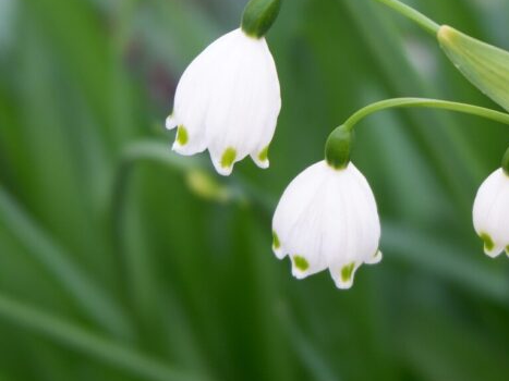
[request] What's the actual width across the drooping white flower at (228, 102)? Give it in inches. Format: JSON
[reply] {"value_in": 0.5}
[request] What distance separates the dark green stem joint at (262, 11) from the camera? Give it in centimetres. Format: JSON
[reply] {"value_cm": 20.1}
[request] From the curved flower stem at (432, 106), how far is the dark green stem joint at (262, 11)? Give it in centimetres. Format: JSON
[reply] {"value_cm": 2.5}
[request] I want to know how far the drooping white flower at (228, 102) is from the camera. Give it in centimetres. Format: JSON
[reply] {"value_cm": 20.1}
